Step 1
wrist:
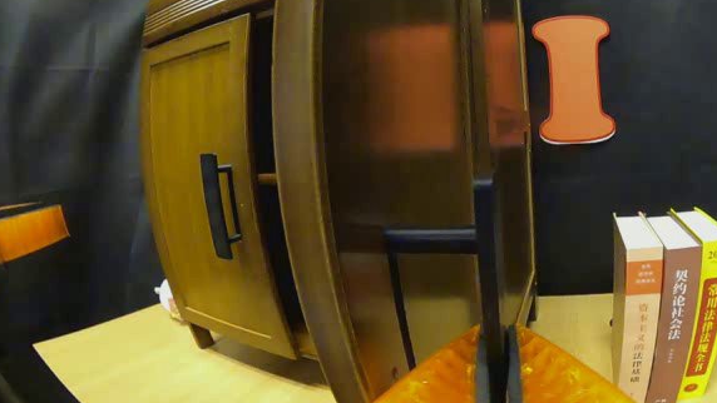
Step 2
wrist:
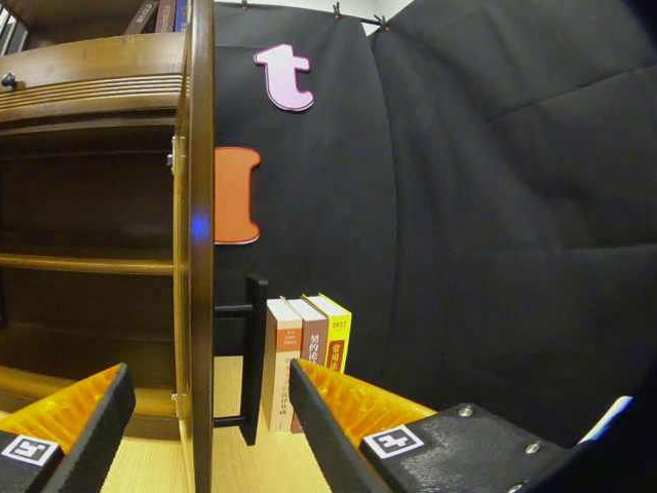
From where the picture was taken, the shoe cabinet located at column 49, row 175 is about 61.9 centimetres away.
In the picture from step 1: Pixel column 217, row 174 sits 48.7 centimetres from the camera.
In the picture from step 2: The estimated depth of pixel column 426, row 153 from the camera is 104.3 centimetres.
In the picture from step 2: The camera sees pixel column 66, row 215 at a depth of 64.4 centimetres.
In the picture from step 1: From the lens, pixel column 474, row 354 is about 12.0 centimetres away.
